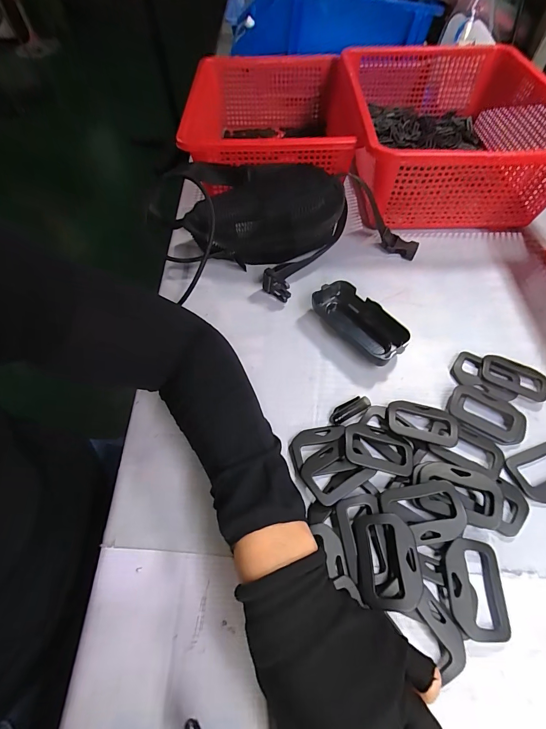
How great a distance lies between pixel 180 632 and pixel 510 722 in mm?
216

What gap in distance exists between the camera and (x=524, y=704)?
218mm

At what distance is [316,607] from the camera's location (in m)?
0.19

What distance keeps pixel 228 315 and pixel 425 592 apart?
12.23 inches

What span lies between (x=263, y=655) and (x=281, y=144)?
1.550 feet

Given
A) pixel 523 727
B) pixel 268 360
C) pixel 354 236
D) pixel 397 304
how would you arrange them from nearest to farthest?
pixel 523 727 < pixel 268 360 < pixel 397 304 < pixel 354 236

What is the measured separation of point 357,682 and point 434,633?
93mm

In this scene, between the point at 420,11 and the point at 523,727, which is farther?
the point at 420,11

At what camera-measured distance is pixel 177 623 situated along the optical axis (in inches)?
9.57

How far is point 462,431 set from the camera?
311 mm

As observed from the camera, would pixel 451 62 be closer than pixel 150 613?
No

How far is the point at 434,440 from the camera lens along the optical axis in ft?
0.98

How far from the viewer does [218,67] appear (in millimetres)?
545

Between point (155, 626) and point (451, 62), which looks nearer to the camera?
point (155, 626)

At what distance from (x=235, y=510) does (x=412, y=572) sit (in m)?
0.13

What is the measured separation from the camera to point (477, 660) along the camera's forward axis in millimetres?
230

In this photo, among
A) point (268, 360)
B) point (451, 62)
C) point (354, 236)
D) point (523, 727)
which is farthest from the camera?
point (451, 62)

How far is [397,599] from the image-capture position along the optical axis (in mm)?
235

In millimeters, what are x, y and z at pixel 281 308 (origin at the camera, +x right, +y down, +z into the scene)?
(10, -65, 400)

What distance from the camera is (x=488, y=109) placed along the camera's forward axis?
0.69 meters

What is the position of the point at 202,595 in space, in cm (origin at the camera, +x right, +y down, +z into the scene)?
(-5.1, 16.7, 25.1)

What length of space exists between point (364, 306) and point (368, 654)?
0.30m

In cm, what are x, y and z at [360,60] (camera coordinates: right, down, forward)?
(15.0, -52.3, 59.5)
